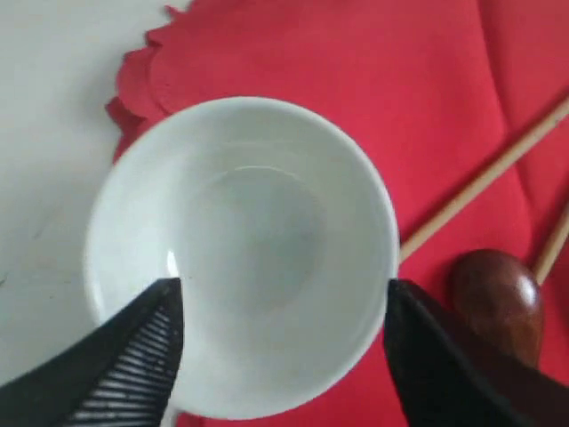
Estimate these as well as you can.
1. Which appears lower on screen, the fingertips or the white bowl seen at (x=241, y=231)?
the fingertips
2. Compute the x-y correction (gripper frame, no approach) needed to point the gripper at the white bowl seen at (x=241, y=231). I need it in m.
0.024 metres left, then 0.027 metres down
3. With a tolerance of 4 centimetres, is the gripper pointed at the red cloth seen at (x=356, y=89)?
no
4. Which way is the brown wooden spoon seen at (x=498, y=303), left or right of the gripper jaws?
right
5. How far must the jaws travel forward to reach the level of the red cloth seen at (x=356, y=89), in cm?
around 13.5 centimetres
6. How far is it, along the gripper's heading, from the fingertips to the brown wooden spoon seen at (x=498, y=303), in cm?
around 7.6 centimetres
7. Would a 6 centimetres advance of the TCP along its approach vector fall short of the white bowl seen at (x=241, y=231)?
yes
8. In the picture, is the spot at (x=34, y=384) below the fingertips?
yes
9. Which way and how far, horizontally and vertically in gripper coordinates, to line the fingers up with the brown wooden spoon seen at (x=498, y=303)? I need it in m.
0.099 metres right, then 0.049 metres down
